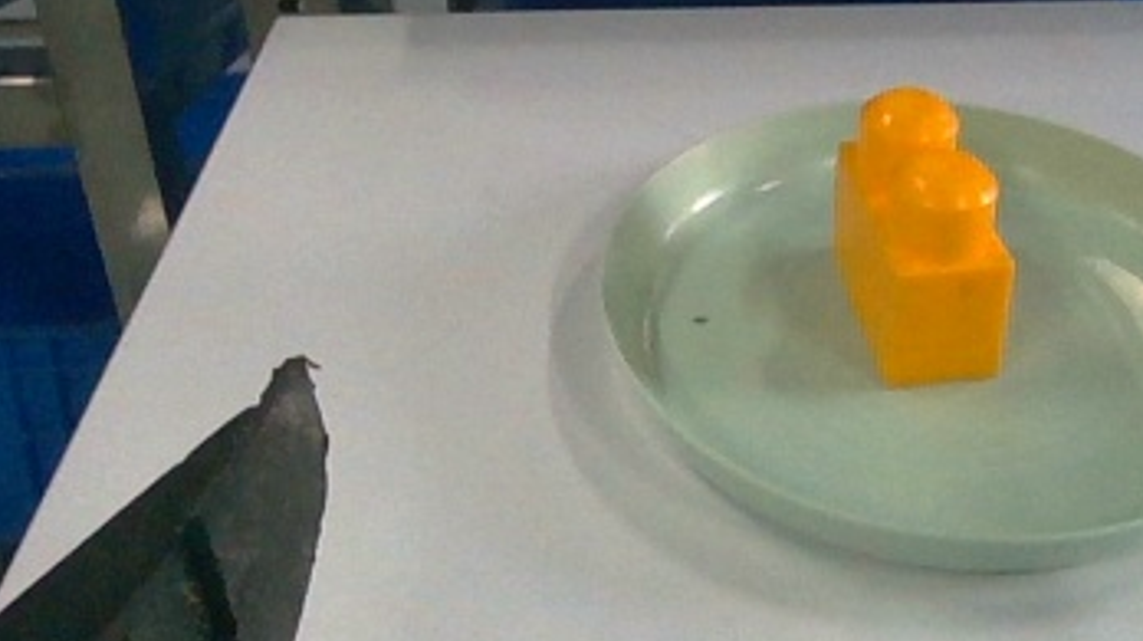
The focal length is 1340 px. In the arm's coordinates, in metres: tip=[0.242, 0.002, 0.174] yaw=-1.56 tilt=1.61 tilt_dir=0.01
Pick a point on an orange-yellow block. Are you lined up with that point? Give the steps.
Orange-yellow block: at (924, 244)
Going straight down, the gripper lands: below the image
Error right in the image: about 0.034 m
Error up in the image: about 0.200 m
Image right, in the arm's axes = (cos(yaw), sin(yaw)) = (cos(-1.56), sin(-1.56)) = (0.011, -1.000)
Image up, in the arm's axes = (-sin(yaw), cos(yaw)) = (1.000, 0.011)
Move = error right * image right + error up * image up = 0.034 * (0.011, -1.000) + 0.200 * (1.000, 0.011) = (0.200, -0.032) m
Goal = tip + move = (0.242, 0.002) + (0.200, -0.032) = (0.442, -0.030) m
Length of the move = sqrt(0.200^2 + (-0.032)^2) = 0.203 m
Lined up (within 0.02 m)? 0.203 >= 0.02, so no
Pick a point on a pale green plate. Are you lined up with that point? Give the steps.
Pale green plate: at (1138, 363)
Going straight down, the gripper lands: below the image
Error right in the image: about 0.092 m
Error up in the image: about 0.205 m
Image right, in the arm's axes = (cos(yaw), sin(yaw)) = (cos(-1.56), sin(-1.56)) = (0.011, -1.000)
Image up, in the arm's axes = (-sin(yaw), cos(yaw)) = (1.000, 0.011)
Move = error right * image right + error up * image up = 0.092 * (0.011, -1.000) + 0.205 * (1.000, 0.011) = (0.206, -0.090) m
Goal = tip + move = (0.242, 0.002) + (0.206, -0.090) = (0.448, -0.088) m
Length of the move = sqrt(0.206^2 + (-0.090)^2) = 0.225 m
Lined up (within 0.02 m)? 0.225 >= 0.02, so no
